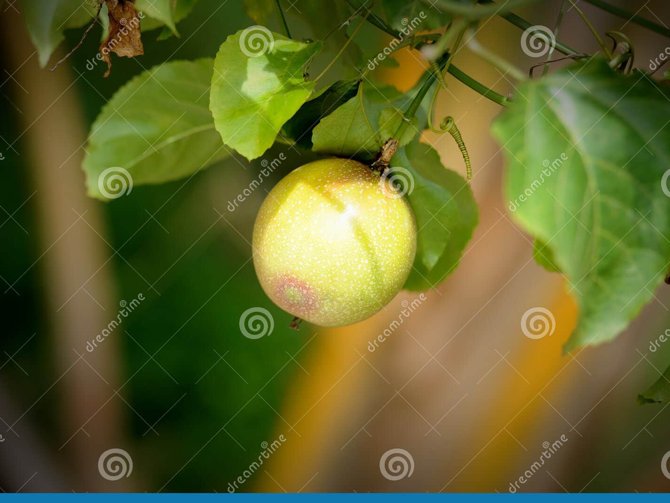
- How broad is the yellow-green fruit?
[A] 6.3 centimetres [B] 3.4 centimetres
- [A]
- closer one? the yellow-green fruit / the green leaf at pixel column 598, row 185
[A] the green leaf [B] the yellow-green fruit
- [A]
